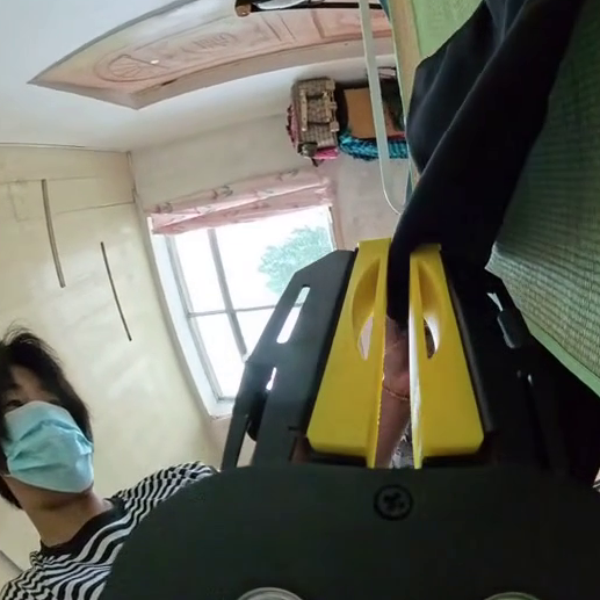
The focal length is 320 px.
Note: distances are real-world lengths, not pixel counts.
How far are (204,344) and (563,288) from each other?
4.340m

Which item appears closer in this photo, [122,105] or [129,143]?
[122,105]

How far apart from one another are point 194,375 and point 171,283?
1.196m

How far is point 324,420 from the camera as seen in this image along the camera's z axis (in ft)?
0.226

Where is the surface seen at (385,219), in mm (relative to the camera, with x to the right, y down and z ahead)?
(858, -812, 3157)

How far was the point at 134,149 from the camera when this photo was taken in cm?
322.2

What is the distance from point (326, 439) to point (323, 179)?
3.212 meters

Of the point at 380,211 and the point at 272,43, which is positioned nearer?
the point at 272,43

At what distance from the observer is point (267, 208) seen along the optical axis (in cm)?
325.7

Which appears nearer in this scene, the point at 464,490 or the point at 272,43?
the point at 464,490

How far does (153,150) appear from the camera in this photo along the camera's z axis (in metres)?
3.250

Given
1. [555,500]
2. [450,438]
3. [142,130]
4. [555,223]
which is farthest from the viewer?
[142,130]

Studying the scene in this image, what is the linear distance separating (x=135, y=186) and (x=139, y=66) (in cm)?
207.9

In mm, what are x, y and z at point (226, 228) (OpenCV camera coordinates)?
(-832, -769, 3591)

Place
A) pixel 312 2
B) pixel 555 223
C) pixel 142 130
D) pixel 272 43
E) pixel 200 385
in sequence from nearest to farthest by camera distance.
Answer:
pixel 555 223 → pixel 312 2 → pixel 272 43 → pixel 142 130 → pixel 200 385

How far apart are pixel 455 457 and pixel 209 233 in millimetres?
3832

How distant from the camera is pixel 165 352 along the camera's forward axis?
13.098 ft

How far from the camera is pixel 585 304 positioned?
18.7cm

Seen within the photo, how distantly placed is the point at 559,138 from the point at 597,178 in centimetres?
5.4

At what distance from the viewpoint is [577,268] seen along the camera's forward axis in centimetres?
19.2

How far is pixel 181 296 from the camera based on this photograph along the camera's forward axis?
404.3 cm

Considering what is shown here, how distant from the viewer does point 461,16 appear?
31.1 cm

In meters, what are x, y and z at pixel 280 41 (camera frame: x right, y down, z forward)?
(-0.222, -1.541, 1.618)
